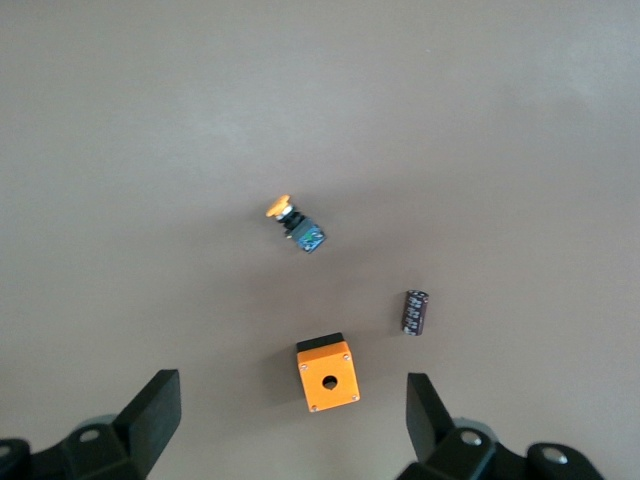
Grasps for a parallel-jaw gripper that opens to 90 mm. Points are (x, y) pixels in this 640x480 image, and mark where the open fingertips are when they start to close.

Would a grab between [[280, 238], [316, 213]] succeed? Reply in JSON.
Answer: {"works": true}

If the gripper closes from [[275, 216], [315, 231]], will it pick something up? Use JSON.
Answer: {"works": false, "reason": "too_narrow"}

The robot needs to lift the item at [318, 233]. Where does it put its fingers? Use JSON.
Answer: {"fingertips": [[280, 238], [311, 209]]}

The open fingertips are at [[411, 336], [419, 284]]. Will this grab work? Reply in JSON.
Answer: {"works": true}

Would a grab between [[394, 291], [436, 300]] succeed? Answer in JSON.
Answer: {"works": true}

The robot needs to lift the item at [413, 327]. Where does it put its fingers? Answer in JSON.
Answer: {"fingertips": [[393, 304], [432, 309]]}

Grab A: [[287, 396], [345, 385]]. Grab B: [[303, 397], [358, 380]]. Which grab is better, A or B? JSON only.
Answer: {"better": "B", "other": "finger_hits_object"}

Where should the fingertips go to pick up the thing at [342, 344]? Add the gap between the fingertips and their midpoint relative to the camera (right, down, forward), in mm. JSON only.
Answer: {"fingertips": [[296, 378], [356, 362]], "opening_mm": 90, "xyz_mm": [6, 187, 560]}

